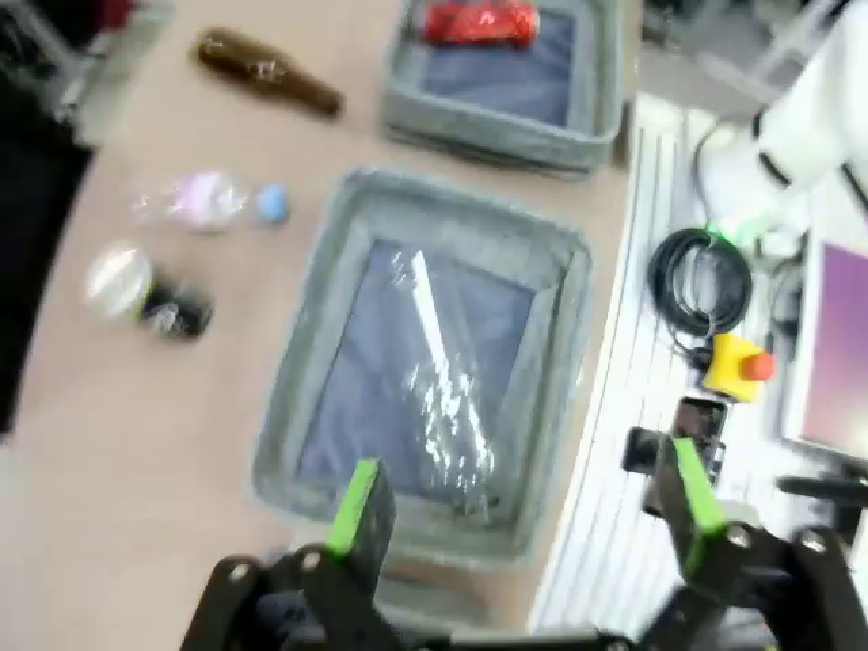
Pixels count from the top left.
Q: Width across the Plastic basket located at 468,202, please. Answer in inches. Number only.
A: 8.7
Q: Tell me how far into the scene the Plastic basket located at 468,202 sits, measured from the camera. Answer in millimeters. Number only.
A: 398
